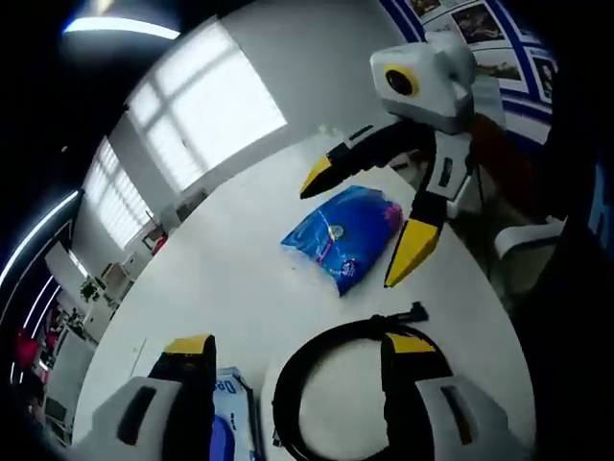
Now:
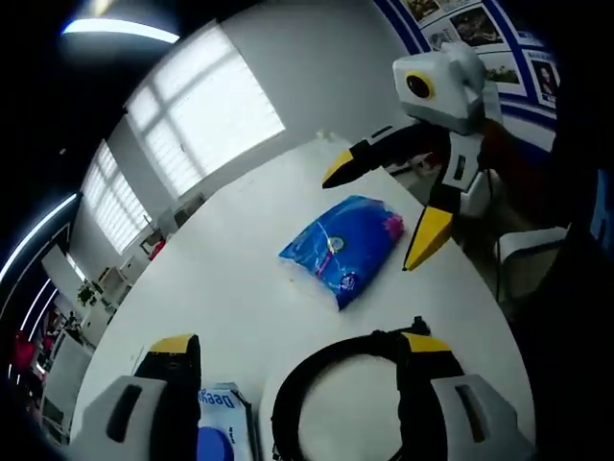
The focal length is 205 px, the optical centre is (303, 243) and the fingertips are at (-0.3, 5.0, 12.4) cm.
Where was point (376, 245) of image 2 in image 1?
[375, 233]
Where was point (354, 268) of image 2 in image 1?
[354, 255]
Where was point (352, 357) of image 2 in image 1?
[353, 341]
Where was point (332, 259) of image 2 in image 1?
[332, 246]
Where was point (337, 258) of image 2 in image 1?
[337, 246]
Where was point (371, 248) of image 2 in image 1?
[371, 236]
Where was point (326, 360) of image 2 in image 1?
[327, 344]
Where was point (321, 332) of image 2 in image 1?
[322, 317]
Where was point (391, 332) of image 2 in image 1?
[390, 317]
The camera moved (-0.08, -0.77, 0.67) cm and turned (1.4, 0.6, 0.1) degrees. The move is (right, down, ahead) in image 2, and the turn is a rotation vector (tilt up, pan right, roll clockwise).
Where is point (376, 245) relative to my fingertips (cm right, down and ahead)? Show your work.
Match in image 1: (375, 233)
Lens distortion: small
With the camera's turn undone = (375, 233) rotated by (-1.4, -0.6, -0.1) degrees = (373, 238)
Parallax in y = 238 - 245 = -7 px, too small to triangulate
Estimated depth: about 20.6 cm
Right of the camera: about 7.7 cm
Down from the camera: about 0.2 cm
Offset = (right, down, depth) - fingertips = (7.7, 0.2, 20.6) - (-0.3, 5.0, 12.4) = (8.0, -4.8, 8.2) cm
Would the fingertips close on that exact spot? no
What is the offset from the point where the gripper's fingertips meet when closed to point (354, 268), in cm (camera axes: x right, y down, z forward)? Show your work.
Match in image 1: (354, 255)
Lens distortion: small
With the camera's turn undone = (354, 255) rotated by (-1.4, -0.6, -0.1) degrees = (352, 260)
Parallax in y = 260 - 268 = -8 px, too small to triangulate
Estimated depth: about 19.3 cm
Right of the camera = (x - centre x) * depth / focal length = (354 - 303) * 19.3 / 205 = 4.8 cm
Down from the camera = (y - centre y) * depth / focal length = (268 - 243) * 19.3 / 205 = 2.4 cm
Offset = (right, down, depth) - fingertips = (4.8, 2.4, 19.3) - (-0.3, 5.0, 12.4) = (5.1, -2.6, 6.9) cm
Would the fingertips close on that exact spot? no
